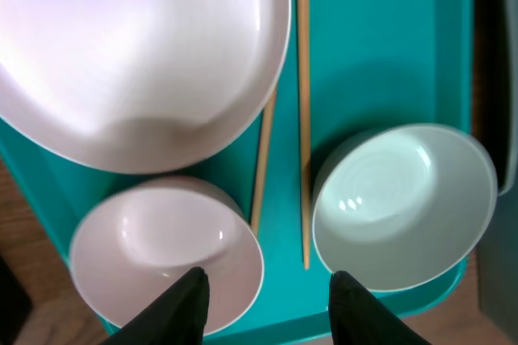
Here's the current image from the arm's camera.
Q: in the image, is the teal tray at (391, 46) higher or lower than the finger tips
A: Higher
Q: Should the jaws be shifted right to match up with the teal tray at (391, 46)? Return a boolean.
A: True
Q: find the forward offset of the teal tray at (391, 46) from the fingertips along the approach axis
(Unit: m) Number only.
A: 0.145
